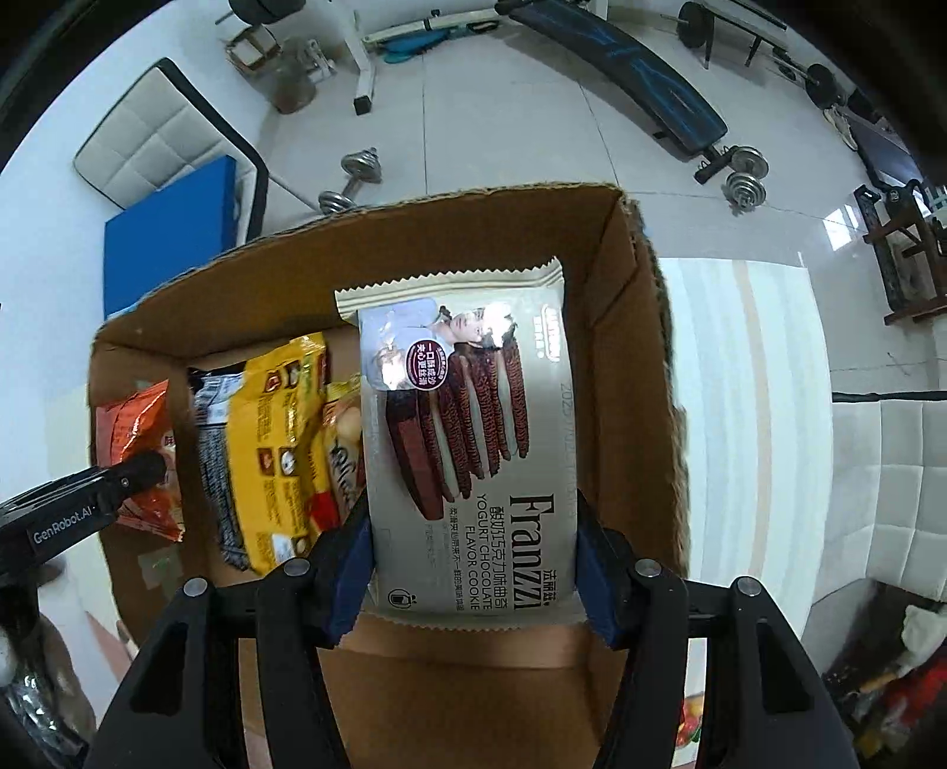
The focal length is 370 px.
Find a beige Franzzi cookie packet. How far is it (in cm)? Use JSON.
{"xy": [468, 425], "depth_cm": 9.3}
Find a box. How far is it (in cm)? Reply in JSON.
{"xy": [415, 698], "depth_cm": 16.5}
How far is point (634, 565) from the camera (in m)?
0.073
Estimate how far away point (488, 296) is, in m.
0.095
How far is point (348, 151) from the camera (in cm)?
102.2
